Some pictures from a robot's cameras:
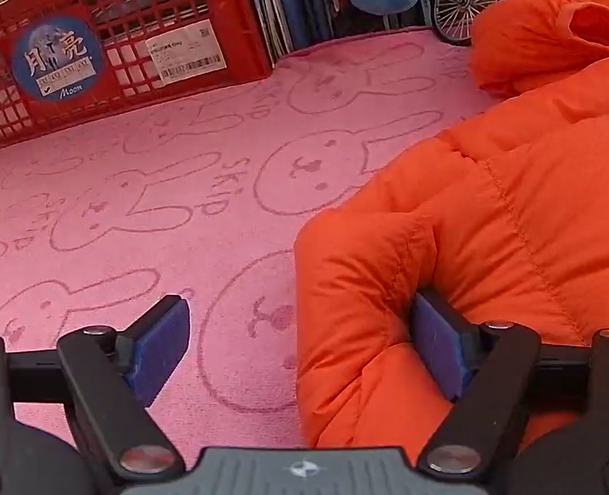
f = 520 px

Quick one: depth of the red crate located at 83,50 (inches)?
15.4 inches
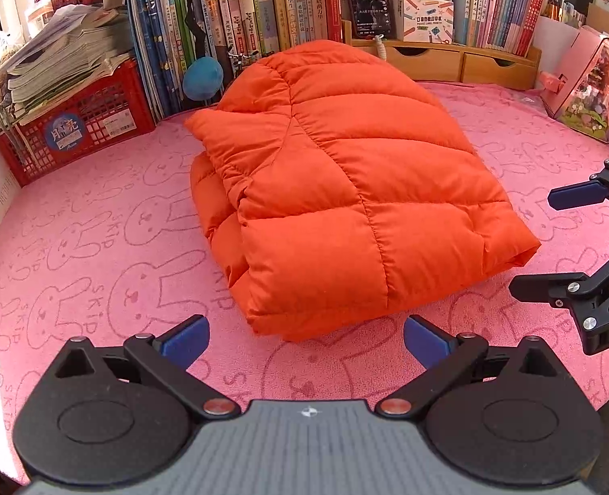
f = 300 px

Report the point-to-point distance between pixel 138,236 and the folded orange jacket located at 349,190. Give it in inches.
9.2 inches
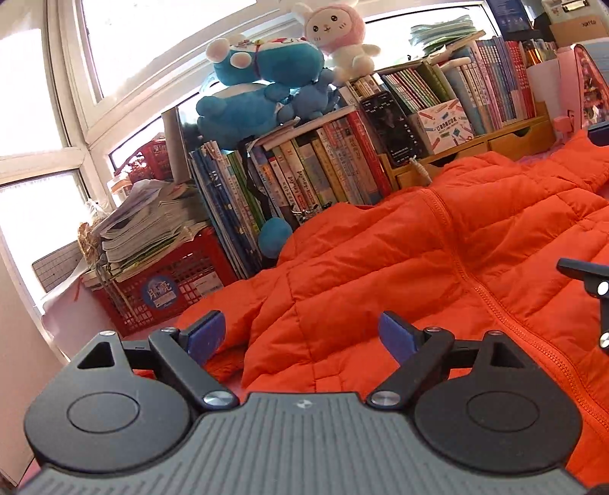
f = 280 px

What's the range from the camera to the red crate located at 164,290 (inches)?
22.5 inches
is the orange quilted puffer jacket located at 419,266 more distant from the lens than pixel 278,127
no
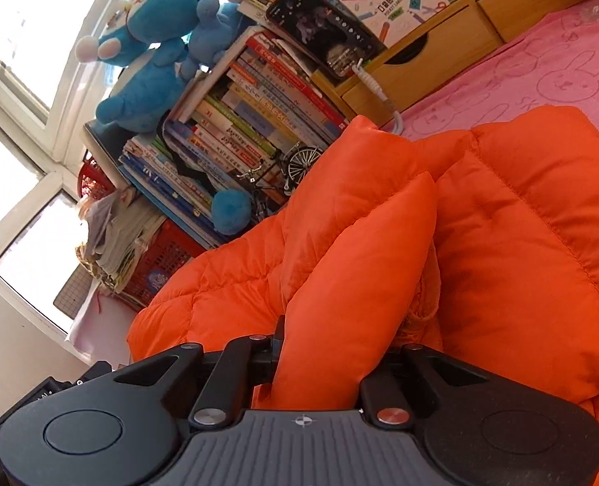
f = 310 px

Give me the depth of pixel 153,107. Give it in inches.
17.9 inches
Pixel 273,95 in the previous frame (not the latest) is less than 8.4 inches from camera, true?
no
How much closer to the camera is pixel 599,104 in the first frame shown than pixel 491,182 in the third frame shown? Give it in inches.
3.5 inches
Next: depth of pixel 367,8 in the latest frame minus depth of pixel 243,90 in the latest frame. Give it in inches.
-5.8 inches
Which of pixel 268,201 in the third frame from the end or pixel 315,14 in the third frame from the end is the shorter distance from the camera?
pixel 268,201 in the third frame from the end
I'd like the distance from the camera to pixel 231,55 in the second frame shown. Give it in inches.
16.9 inches
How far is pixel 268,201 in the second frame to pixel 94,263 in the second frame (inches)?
9.2 inches
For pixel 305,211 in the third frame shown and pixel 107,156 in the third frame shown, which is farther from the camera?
pixel 107,156 in the third frame shown
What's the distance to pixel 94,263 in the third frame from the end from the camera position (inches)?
10.5 inches
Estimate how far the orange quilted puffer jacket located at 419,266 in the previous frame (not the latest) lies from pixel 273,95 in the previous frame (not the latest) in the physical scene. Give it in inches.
18.3 inches
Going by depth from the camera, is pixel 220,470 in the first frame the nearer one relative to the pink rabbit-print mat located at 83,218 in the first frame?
yes
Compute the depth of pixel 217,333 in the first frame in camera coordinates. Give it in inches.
7.6 inches
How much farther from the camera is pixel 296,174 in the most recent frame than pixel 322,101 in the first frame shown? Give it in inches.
6.3 inches
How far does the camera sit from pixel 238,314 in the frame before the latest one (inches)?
11.7 inches
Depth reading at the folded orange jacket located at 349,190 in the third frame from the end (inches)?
6.7 inches
